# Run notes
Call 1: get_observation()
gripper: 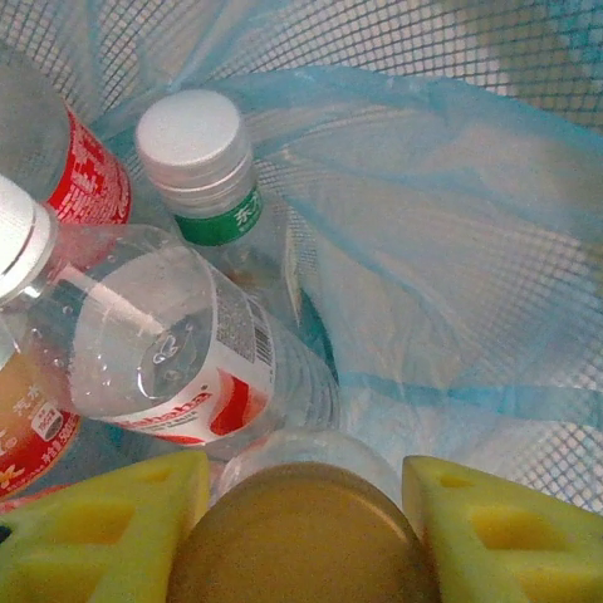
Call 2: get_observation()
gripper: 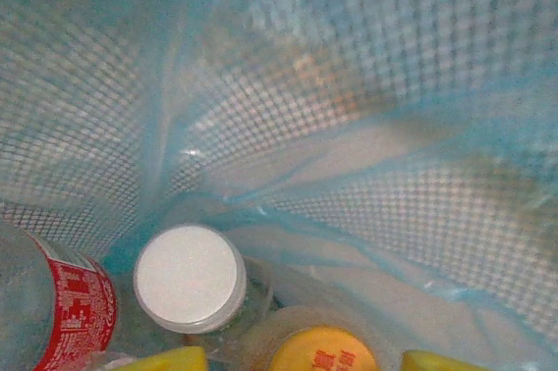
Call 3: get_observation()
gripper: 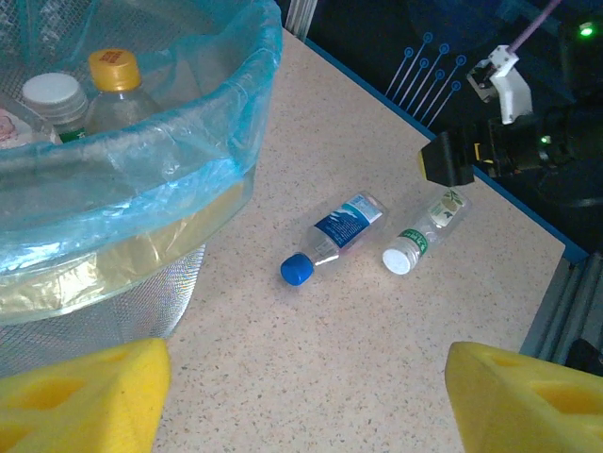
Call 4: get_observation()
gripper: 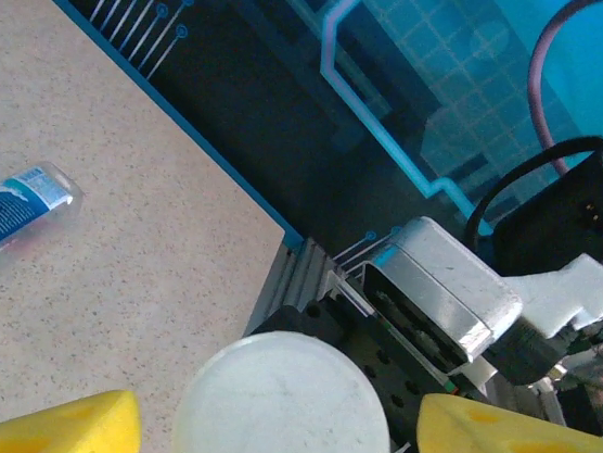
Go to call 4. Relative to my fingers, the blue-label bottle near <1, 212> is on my left.
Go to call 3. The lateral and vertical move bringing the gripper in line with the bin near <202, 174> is 1.5 in to the left and 1.1 in up.
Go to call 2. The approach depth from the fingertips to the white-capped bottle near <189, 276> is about 1.8 in.
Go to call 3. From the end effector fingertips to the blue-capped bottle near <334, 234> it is 12.5 in.
